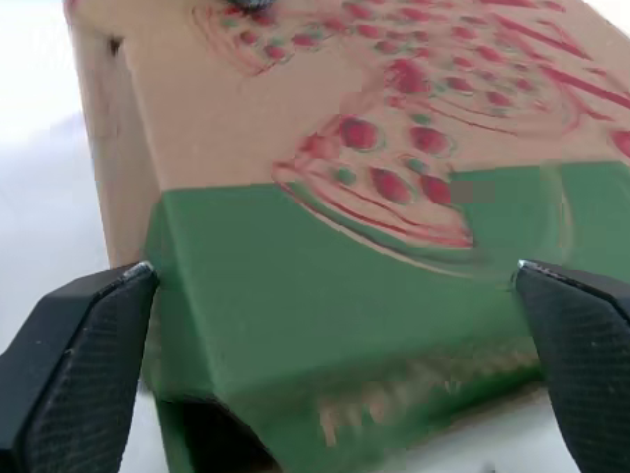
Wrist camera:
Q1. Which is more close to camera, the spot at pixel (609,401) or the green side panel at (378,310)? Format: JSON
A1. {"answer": "spot at pixel (609,401)"}

